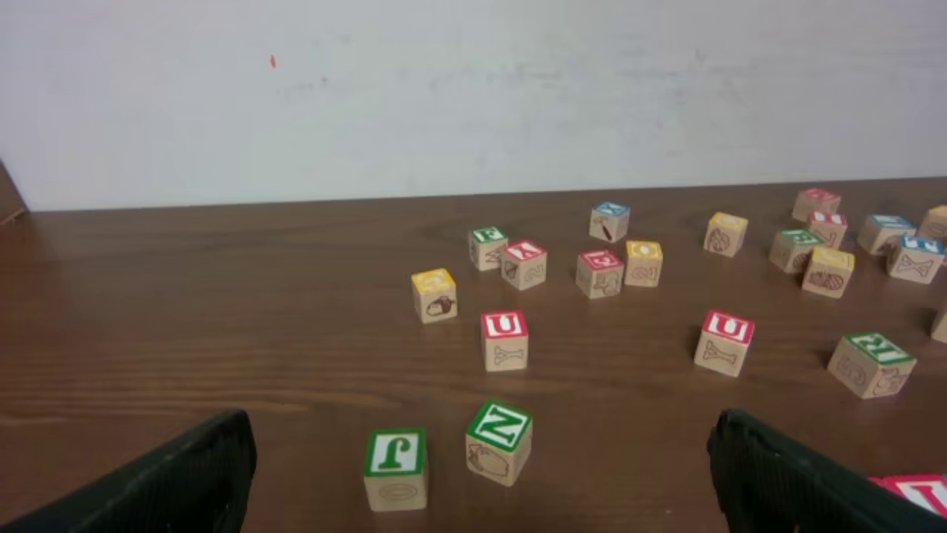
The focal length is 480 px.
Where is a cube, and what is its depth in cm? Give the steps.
Position in the image: (869, 364)
Edge pixels: (852, 390), (887, 340)
Size in pixels = sqrt((887 - 852)**2 + (390 - 340)**2) = 61 px
Physical size ~ 3.9 cm
Distance from the camera = focal length * physical size / size in pixels = 480 * 3.9 / 61 = 30.7 cm
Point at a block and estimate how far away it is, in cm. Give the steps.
Position in the image: (497, 449)
Edge pixels: (484, 475), (513, 407)
Size in pixels = sqrt((513 - 484)**2 + (475 - 407)**2) = 74 px
Physical size ~ 4.0 cm
Distance from the camera = focal length * physical size / size in pixels = 480 * 4.0 / 74 = 25.9 cm
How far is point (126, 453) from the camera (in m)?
0.290
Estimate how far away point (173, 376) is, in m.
0.346
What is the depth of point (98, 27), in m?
0.497
